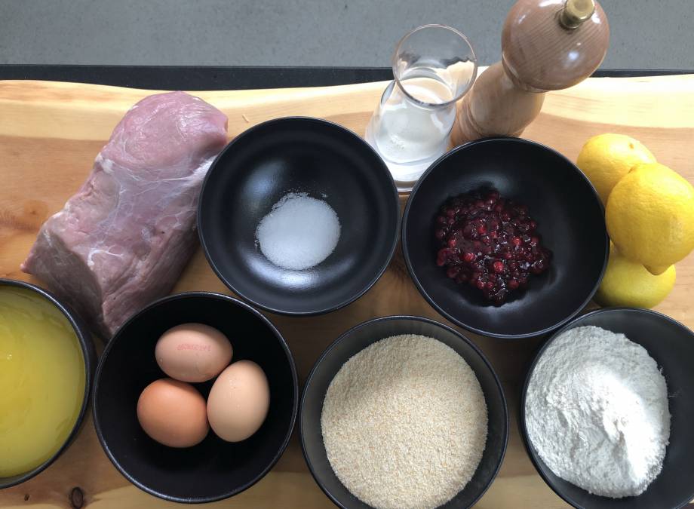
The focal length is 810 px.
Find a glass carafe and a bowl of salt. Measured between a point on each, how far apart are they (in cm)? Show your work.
Glass carafe: at (421, 100), depth ≈ 57.8 cm
Bowl of salt: at (299, 216), depth ≈ 58.9 cm
Offset across the image ≈ 12.1 cm
Depth offset = 58.9 - 57.8 = 1.1 cm
Total distance = √(offset across the image² + depth offset²) = √(12.1² + 1.1²) = 12.1 cm
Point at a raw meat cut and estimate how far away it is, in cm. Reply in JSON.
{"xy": [133, 212], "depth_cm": 55.6}
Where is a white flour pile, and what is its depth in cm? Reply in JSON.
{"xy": [599, 412], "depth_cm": 53.6}
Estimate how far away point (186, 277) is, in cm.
59.2
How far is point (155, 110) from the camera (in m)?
0.57
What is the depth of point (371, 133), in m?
0.59
